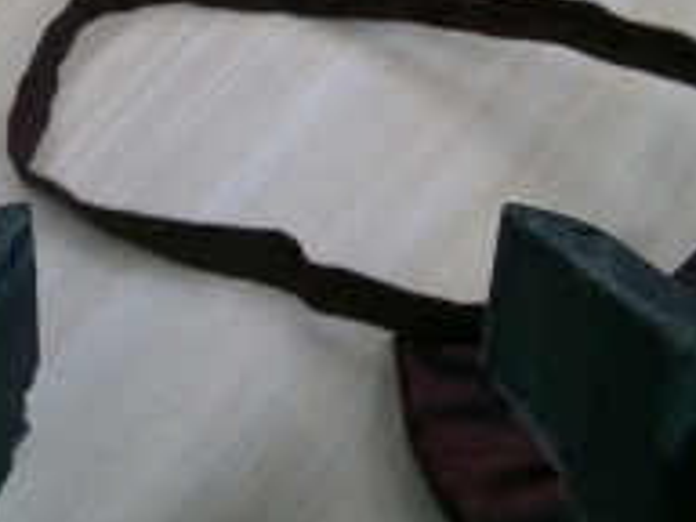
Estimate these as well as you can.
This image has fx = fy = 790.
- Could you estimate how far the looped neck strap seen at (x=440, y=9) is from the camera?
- 19.9 centimeters.
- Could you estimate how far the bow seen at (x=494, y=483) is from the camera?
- 14.2 centimeters.
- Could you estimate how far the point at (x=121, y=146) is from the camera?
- 17.7 centimeters.
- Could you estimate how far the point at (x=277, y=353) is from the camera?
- 15.9 centimeters.
